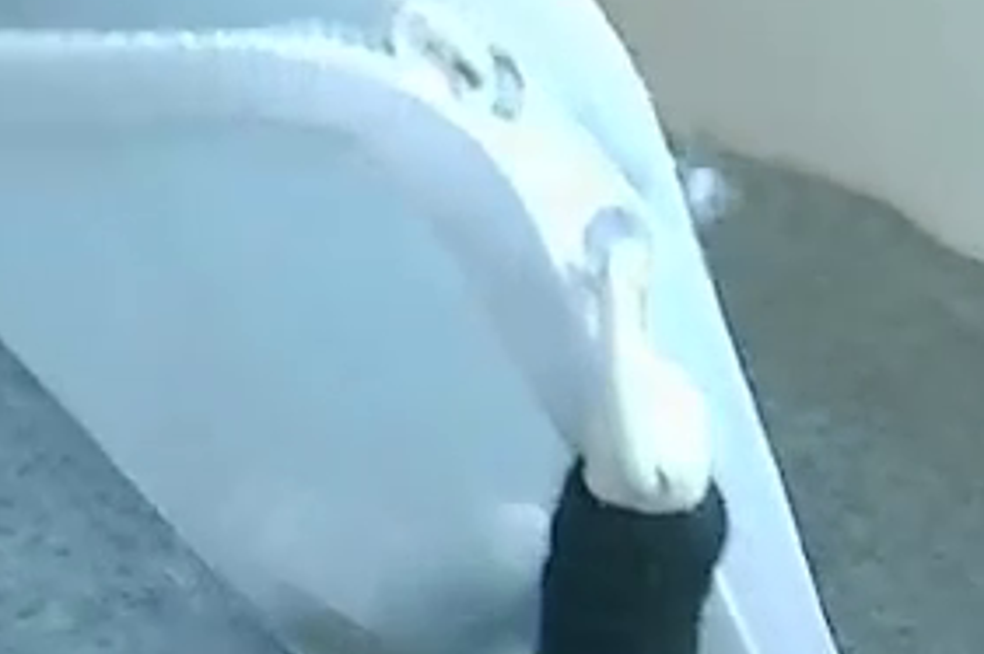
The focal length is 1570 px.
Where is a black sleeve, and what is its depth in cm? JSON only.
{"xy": [621, 606], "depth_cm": 14.5}
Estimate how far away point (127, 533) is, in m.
0.374
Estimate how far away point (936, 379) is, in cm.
46.3
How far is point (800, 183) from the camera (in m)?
0.573
